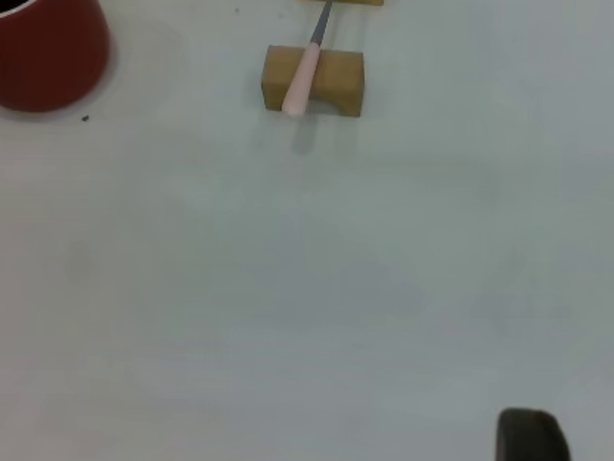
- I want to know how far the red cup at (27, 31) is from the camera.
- 0.526 metres
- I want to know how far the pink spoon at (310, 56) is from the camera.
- 0.544 metres
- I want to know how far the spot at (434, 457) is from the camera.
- 0.464 metres
